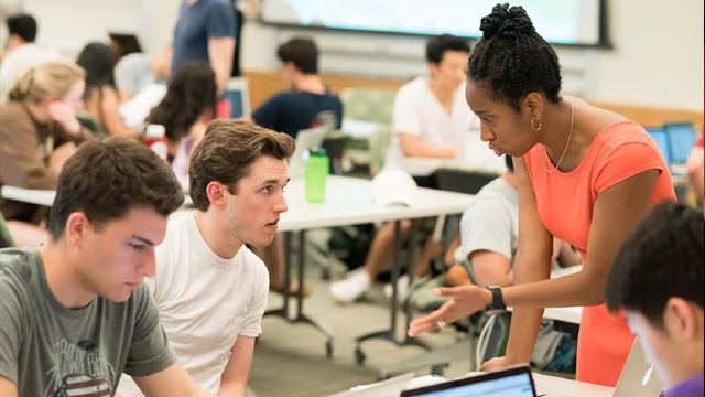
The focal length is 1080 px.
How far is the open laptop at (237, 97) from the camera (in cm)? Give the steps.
Edge pixels: (234, 77), (238, 117)
Real size ~ 29.1 cm
Apparent size = sqrt((238 - 234)**2 + (117 - 77)**2) = 40 px
Distance = focal length * real size / apparent size = 1080 * 29.1 / 40 = 785.7 cm
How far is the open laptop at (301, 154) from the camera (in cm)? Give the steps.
Edge pixels: (316, 127), (290, 178)
Real size ~ 29.9 cm
Apparent size = sqrt((316 - 290)**2 + (178 - 127)**2) = 57 px
Distance = focal length * real size / apparent size = 1080 * 29.9 / 57 = 566.5 cm
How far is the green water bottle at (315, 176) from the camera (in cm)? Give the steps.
Edge pixels: (317, 149), (317, 203)
Real size ~ 24.2 cm
Apparent size = 203 - 149 = 54 px
Distance = focal length * real size / apparent size = 1080 * 24.2 / 54 = 484.0 cm
